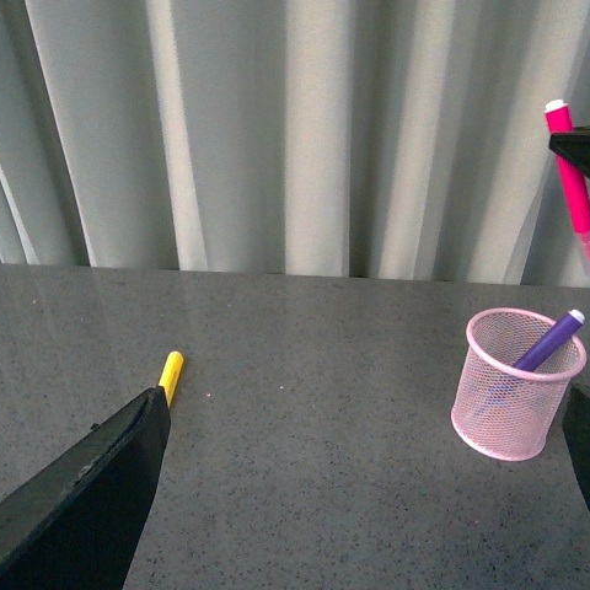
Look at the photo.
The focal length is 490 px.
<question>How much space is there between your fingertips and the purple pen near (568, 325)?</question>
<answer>Approximately 33.7 centimeters.</answer>
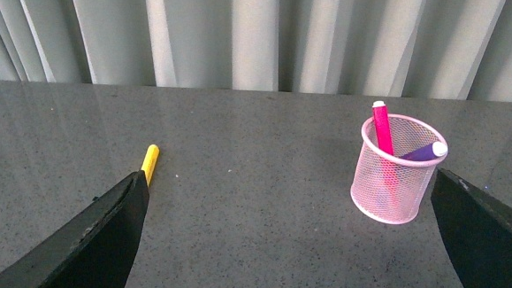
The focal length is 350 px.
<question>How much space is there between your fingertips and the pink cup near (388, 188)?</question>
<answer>Approximately 32.2 centimeters.</answer>
